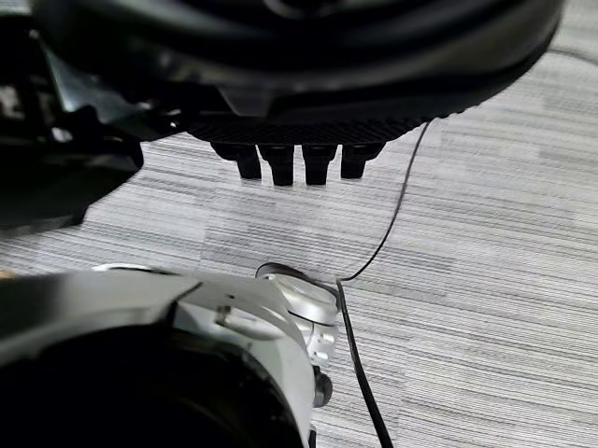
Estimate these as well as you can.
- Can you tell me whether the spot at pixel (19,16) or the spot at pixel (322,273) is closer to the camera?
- the spot at pixel (19,16)
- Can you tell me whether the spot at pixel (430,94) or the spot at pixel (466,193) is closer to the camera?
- the spot at pixel (430,94)
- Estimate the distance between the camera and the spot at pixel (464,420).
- 58.2 centimetres
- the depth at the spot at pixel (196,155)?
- 65.7 centimetres
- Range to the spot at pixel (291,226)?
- 62.0 centimetres
